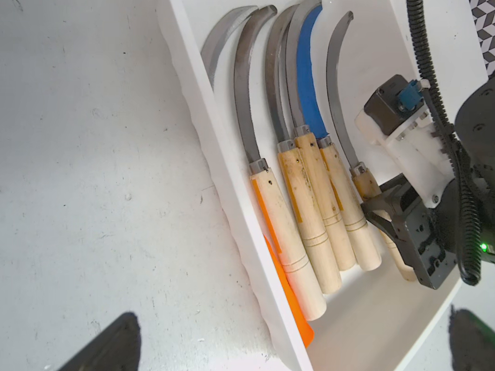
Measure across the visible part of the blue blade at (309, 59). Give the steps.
Physical size ~ 12.9 cm
Edge pixels: (308, 15), (313, 133)
Size in the image = sqrt((313 - 308)**2 + (133 - 15)**2) = 118 px
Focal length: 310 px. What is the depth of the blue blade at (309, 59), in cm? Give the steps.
Depth = focal length * physical size / size in the image = 310 * 12.9 / 118 = 33.9 cm
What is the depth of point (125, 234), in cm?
22.0
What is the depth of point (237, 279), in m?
0.261
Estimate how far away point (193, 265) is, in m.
0.243
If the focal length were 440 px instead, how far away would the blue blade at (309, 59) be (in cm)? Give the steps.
Depth = focal length * physical size / size in the image = 440 * 12.9 / 118 = 48.1 cm
